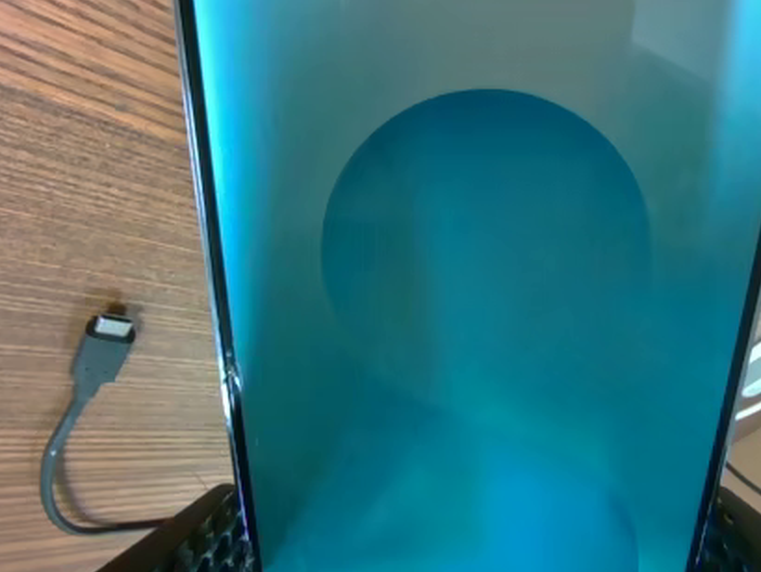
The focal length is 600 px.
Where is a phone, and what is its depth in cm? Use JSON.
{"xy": [494, 138], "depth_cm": 6.6}
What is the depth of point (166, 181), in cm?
13.6
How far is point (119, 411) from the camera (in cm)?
20.1
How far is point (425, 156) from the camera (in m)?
0.067
